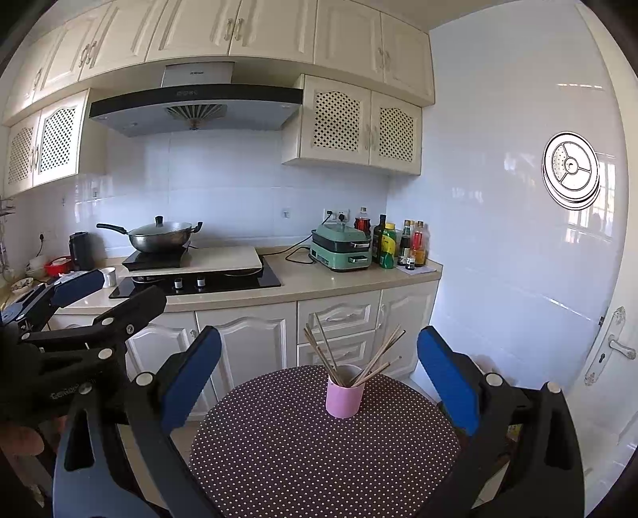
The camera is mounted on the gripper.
> Measure the straight-line distance from the surface at x=254, y=66 to the surface at x=392, y=248.
Roughly 112.2 centimetres.
> At what distance from the camera does the surface at x=496, y=147 appear?
Around 81.4 centimetres.
> Compared with the surface at x=312, y=386, is the surface at x=213, y=230 farther from the camera?
yes
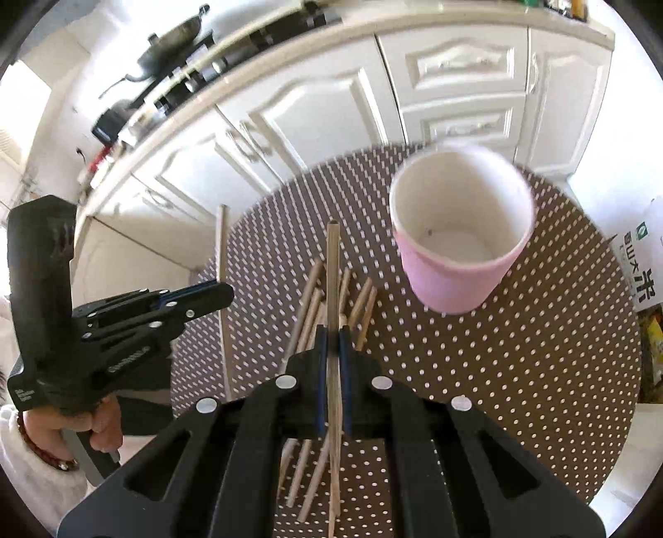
> Measure the straight-line distance from the surface at x=294, y=420 to the surface at x=141, y=234.
Roughly 122.1 centimetres.
> At what distance from the camera does the surface at x=475, y=368 appear?
Around 17.1 centimetres.
> Compared with the surface at x=342, y=450, is the surface at x=141, y=234 farther from the camera?
yes
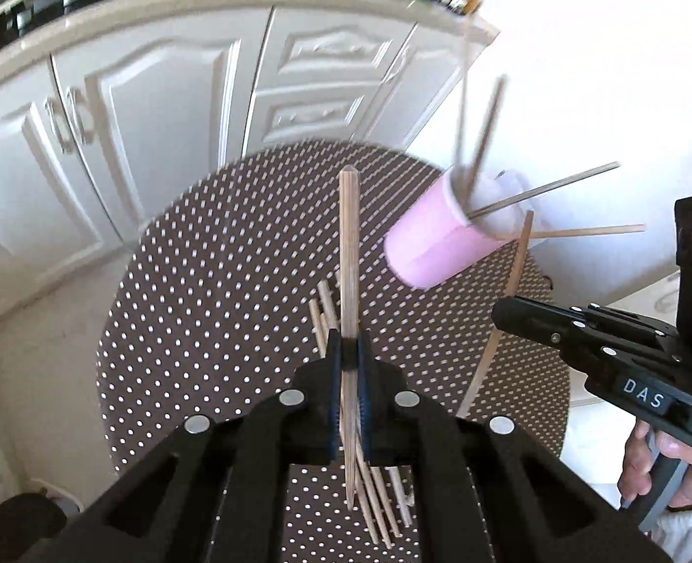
> Measure the straight-line distance from the surface at x=134, y=286 to the surface at x=558, y=43.
Roughly 117.5 centimetres.
> At what distance from the camera does the surface at x=185, y=127 appear?
Around 53.6 centimetres.
> Compared with the surface at x=450, y=179, is the surface at x=558, y=43 farther from the camera?
yes
